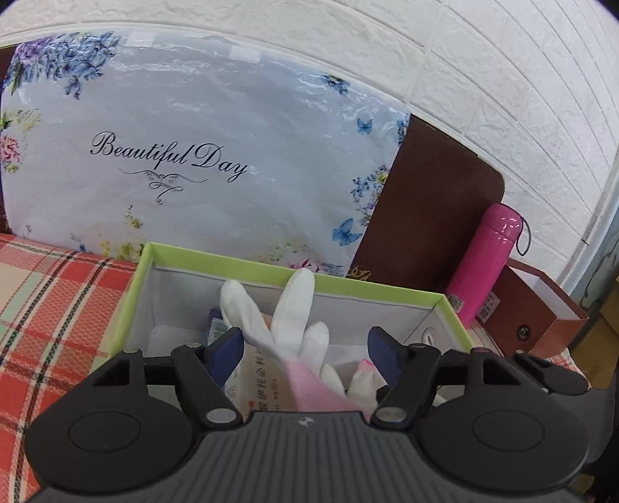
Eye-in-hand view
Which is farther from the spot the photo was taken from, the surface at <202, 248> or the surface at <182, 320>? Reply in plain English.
Of the surface at <202, 248> and the surface at <182, 320>, the one farther from the camera is the surface at <202, 248>.
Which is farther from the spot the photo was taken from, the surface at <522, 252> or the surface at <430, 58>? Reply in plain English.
Of the surface at <522, 252> and the surface at <430, 58>, the one farther from the camera is the surface at <522, 252>.
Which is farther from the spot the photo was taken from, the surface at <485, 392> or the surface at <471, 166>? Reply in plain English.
Of the surface at <485, 392> and the surface at <471, 166>, the one farther from the camera is the surface at <471, 166>.
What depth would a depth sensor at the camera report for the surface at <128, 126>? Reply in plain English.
The range from the camera to the surface at <128, 126> is 22.1 cm.
